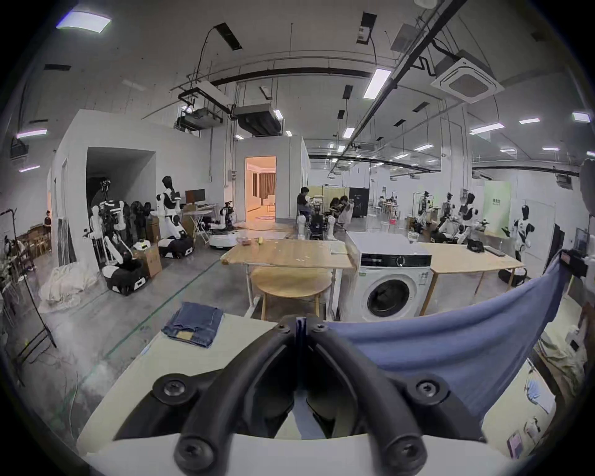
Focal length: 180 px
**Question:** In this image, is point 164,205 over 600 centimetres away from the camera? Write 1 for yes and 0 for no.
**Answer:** 0

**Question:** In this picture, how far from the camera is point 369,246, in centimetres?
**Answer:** 122.9 centimetres

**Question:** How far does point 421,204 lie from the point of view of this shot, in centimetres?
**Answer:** 539.3 centimetres

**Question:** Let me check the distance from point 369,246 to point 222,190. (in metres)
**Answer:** 5.296 metres

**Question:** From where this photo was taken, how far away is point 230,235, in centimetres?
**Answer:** 343.9 centimetres

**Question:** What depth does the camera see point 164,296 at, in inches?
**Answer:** 68.8 inches

